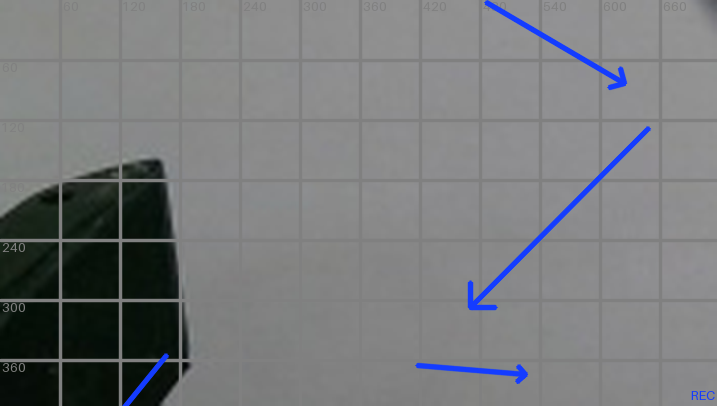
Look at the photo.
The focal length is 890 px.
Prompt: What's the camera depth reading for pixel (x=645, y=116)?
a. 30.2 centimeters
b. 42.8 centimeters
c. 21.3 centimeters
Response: c

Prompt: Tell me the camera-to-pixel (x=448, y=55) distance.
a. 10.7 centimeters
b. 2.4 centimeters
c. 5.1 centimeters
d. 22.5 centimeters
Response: d

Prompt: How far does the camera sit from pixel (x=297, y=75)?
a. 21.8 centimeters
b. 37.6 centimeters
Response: a

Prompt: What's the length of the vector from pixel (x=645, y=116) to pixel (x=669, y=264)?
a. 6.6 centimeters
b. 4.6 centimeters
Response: b

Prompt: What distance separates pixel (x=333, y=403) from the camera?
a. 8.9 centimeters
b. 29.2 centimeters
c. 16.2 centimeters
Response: c

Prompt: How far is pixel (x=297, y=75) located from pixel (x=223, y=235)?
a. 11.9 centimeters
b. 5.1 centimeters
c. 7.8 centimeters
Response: b

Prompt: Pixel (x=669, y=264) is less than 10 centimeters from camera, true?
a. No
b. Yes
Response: a

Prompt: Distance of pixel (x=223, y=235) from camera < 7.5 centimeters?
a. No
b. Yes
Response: a

